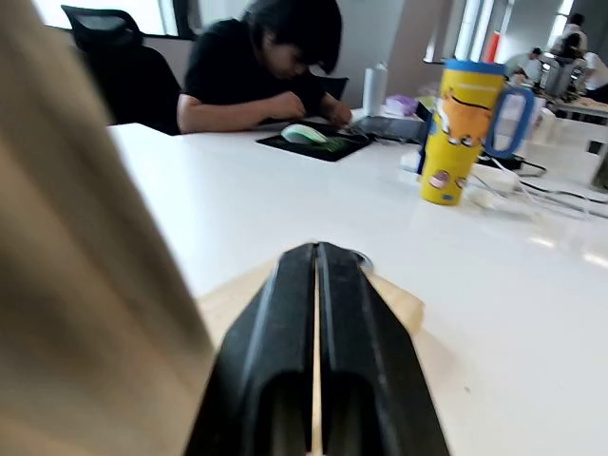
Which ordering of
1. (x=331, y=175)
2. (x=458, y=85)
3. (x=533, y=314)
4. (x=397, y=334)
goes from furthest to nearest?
(x=331, y=175) > (x=458, y=85) > (x=533, y=314) > (x=397, y=334)

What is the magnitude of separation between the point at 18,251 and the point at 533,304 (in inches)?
14.76

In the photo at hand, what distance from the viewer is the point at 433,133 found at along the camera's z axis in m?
0.465

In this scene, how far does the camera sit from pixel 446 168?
1.525ft

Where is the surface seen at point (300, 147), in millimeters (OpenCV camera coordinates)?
(-20, -239, 727)

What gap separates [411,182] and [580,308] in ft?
1.138

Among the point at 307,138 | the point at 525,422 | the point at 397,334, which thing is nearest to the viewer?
the point at 397,334

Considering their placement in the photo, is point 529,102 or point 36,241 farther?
point 529,102

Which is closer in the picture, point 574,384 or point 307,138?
point 574,384

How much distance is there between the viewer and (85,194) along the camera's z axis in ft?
0.244

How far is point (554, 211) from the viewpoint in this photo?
1.648 feet

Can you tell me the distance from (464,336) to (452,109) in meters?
0.335

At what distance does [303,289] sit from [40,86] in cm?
7.5

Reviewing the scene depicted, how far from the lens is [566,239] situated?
0.419 m

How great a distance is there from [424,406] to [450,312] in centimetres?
25.3

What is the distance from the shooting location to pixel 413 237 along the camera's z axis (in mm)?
391

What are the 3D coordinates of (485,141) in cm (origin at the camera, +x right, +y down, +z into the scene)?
(27.6, -15.8, 45.0)

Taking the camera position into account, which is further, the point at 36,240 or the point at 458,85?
the point at 458,85

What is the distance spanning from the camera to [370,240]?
0.375m

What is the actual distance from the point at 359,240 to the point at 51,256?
33.0 cm

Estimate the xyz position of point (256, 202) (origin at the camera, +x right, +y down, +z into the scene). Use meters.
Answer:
(-0.081, -0.061, 0.444)

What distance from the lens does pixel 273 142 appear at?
762mm

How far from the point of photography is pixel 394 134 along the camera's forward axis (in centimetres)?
89.4
